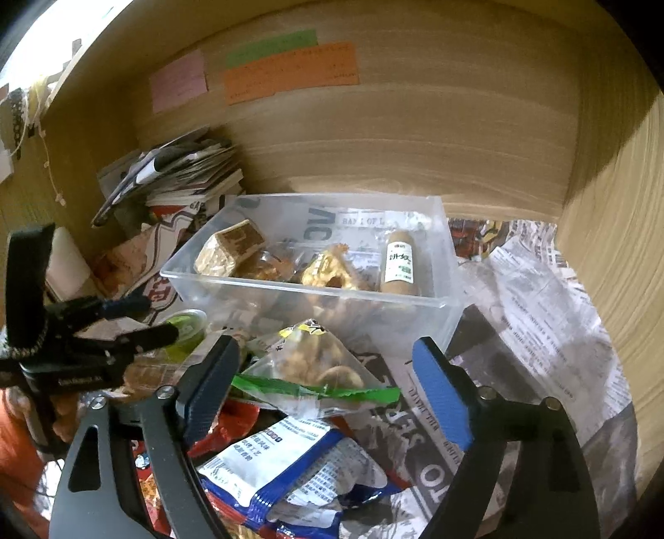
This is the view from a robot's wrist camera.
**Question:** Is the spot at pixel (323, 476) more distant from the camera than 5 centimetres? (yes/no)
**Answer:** Yes.

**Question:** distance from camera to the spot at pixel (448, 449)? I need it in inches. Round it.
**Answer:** 5 inches.

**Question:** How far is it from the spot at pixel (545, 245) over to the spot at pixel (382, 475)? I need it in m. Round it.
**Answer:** 0.38 metres.

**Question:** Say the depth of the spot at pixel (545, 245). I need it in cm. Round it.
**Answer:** 28 centimetres.

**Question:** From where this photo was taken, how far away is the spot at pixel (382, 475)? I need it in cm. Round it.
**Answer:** 11 centimetres.

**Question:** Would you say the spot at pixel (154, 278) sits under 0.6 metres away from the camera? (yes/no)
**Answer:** Yes.

